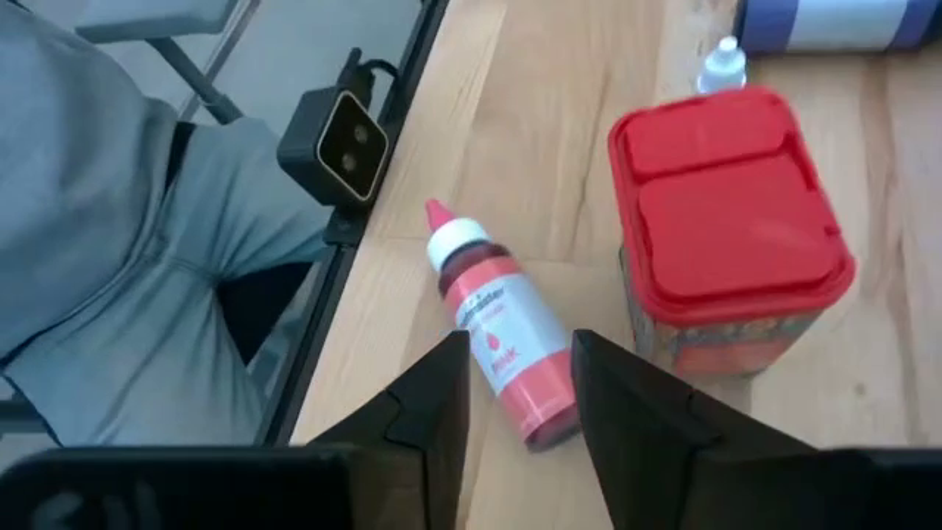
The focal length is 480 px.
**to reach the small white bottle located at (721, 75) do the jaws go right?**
yes

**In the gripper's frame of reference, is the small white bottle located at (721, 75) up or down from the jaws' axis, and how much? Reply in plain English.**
The gripper's vertical error to the small white bottle located at (721, 75), expressed in its own frame, is 6.1 cm up.

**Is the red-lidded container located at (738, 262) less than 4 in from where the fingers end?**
yes

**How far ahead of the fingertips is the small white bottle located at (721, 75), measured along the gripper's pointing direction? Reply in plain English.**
Measured along the approach axis, the fingertips are short of the small white bottle located at (721, 75) by 9.9 cm.

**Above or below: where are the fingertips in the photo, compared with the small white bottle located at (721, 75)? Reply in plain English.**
In the photo, the fingertips are below the small white bottle located at (721, 75).

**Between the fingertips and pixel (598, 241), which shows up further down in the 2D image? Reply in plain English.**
The fingertips are further down in the 2D image.

